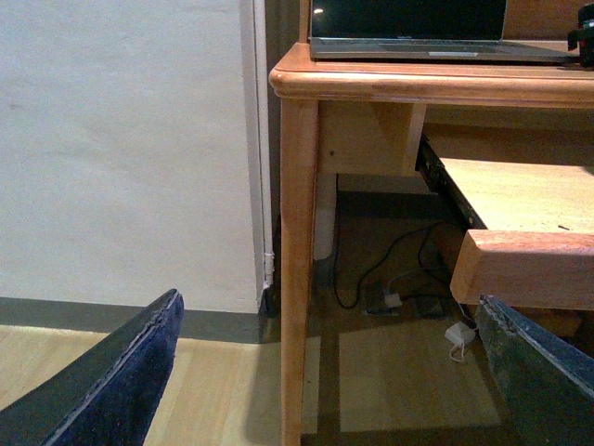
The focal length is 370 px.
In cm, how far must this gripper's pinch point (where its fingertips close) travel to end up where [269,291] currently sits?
89.2

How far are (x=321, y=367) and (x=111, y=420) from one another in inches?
36.74

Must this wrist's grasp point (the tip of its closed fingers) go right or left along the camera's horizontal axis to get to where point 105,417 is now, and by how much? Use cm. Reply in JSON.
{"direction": "left", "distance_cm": 4.4}

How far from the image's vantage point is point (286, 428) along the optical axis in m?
0.67

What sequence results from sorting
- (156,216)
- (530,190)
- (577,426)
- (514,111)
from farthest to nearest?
(156,216) > (514,111) > (530,190) > (577,426)

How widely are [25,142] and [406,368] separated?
993 millimetres

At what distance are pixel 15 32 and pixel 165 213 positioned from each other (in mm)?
394

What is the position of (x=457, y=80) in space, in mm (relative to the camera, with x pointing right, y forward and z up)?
(139, 319, 128)

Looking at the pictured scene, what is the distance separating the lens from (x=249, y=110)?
27.07 inches

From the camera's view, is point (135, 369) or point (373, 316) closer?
point (135, 369)

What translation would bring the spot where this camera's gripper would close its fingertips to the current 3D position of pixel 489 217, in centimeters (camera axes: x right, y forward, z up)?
(12.7, 15.8, 2.9)

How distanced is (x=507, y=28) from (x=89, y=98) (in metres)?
0.75

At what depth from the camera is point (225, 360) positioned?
95.2cm

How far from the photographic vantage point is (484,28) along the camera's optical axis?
1.857 ft

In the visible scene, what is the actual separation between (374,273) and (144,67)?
36.60 inches

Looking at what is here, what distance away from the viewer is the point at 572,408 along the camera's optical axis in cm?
7.0

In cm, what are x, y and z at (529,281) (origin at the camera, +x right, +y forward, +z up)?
(13.6, 21.4, -3.1)

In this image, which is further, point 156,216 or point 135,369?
point 156,216

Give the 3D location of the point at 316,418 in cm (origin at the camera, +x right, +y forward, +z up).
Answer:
(4.3, 82.7, -42.6)

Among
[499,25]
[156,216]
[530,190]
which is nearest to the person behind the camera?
[530,190]

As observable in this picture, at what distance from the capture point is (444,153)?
361mm

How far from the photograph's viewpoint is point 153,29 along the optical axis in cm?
60.8

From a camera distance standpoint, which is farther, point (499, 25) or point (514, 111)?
point (499, 25)

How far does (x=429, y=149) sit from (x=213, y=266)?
625 millimetres

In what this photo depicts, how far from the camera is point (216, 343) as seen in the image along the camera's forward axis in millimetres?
1000

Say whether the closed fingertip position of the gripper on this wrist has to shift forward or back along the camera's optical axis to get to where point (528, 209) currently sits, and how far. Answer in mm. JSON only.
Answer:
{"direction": "forward", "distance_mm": 175}

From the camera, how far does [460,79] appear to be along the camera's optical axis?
319 mm
